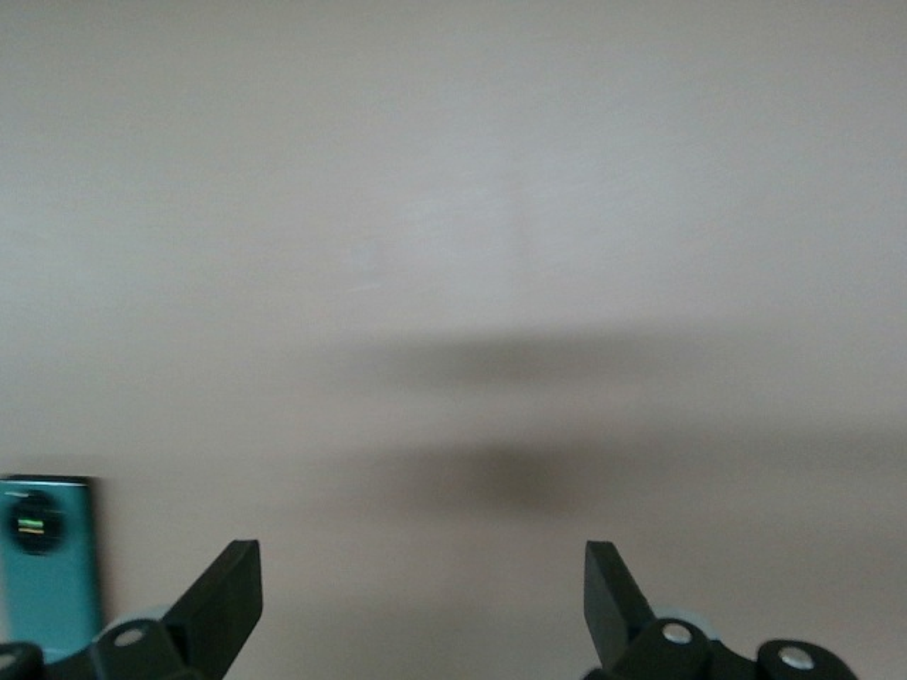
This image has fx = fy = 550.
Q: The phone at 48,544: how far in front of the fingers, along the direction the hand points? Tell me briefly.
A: 19.8 cm along the approach axis.
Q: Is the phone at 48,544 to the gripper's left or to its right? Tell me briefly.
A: Hmm, left.
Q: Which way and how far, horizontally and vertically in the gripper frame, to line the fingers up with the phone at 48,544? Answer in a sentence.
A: The gripper should go 26.8 cm left and 9.0 cm down.
